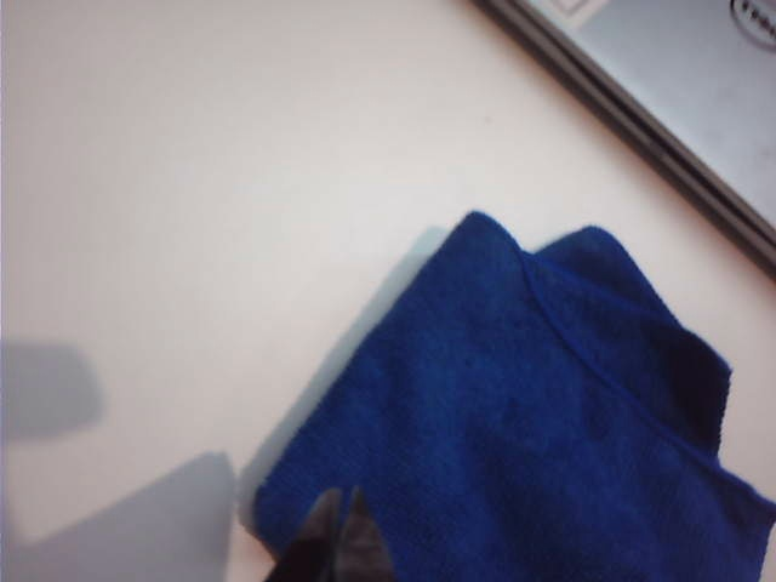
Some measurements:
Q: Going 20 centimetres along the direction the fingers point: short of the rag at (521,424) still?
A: Nope
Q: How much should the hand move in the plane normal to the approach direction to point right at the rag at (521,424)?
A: The in-plane displacement from the gripper axis to the rag at (521,424) amounts to 0.049 metres to the right and 0.047 metres down.
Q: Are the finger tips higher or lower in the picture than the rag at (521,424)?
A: The finger tips are lower in the picture.
